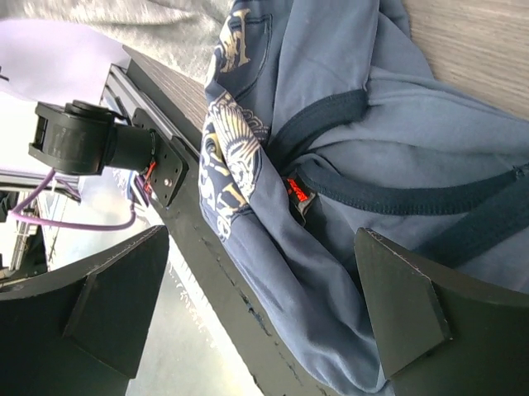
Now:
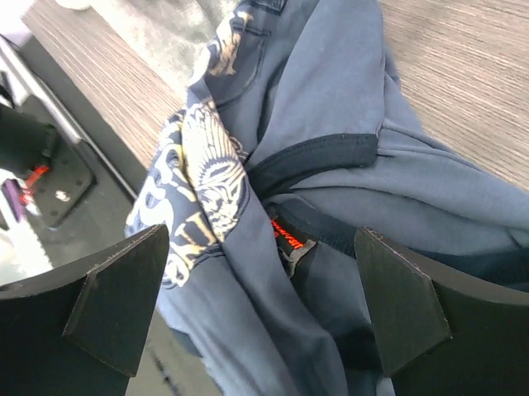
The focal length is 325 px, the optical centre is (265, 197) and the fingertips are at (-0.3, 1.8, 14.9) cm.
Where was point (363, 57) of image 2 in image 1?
[350, 13]
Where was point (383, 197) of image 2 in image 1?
[374, 145]
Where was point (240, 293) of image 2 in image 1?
[263, 239]
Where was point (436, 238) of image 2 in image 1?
[426, 174]
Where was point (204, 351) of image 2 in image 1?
[247, 281]
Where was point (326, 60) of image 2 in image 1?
[313, 29]
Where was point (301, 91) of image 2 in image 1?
[296, 65]
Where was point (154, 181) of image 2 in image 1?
[202, 165]
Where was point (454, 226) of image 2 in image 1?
[444, 161]
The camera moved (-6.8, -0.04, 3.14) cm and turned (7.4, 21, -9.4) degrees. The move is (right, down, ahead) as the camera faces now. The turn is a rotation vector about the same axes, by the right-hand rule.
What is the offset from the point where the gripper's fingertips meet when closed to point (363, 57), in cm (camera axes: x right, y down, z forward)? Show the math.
In image 1: (350, 13)
Lens distortion: small
Without the rotation = (350, 13) rotated by (-7.4, -21, 9.4) degrees = (251, 76)
Parallax in x = 251 - 363 = -112 px
Pixels from centre = 251 - 265 = -14 px
Depth = (focal length * move right - pixels from centre * move ahead) / parallax = (325 * (-6.8) - (-14) * 3.14) / (-112) = (-2210 - (-43.96)) / (-112) = -2166.04 / (-112) = 19.3 cm
Right of the camera: about 5.9 cm
Down from the camera: about -8.5 cm
From the fingertips = (right, down, depth) - fingertips = (5.9, -8.5, 19.3) - (-0.3, 1.8, 14.9) = (6.2, -10.3, 4.4) cm
Would the fingertips close on that exact spot? no
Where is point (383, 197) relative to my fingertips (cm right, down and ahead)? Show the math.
In image 1: (374, 145)
Lens distortion: small
Without the rotation = (374, 145) rotated by (-7.4, -21, 9.4) degrees = (254, 197)
Parallax in x = 254 - 383 = -129 px
Pixels from centre = 254 - 265 = -11 px
Depth = (focal length * move right - pixels from centre * move ahead) / parallax = (325 * (-6.8) - (-11) * 3.14) / (-129) = (-2210 - (-34.54)) / (-129) = -2175.46 / (-129) = 16.9 cm
Right of the camera = (x - centre x) * depth / focal length = (383 - 265) * 16.9 / 325 = 6.1 cm
Down from the camera = (y - centre y) * depth / focal length = (197 - 197) * 16.9 / 325 = 0.0 cm
From the fingertips = (right, down, depth) - fingertips = (6.1, 0.0, 16.9) - (-0.3, 1.8, 14.9) = (6.4, -1.8, 2.0) cm
Would the fingertips close on that exact spot? no
